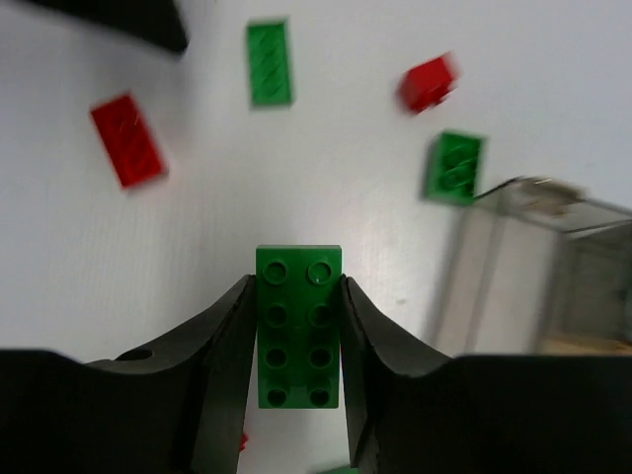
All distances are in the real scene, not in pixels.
range the point at 39,303 to the point at 66,73 = 176 millimeters
less depth (the point at 200,349 vs the point at 486,17) = the point at 200,349
depth of the point at 252,262 = 282 millimeters
the point at 39,303 camera distance = 277 millimeters
the point at 153,328 distance to camera = 276 millimeters
camera range to the point at 430,98 = 278 millimeters
the point at 66,73 camera range = 295 millimeters
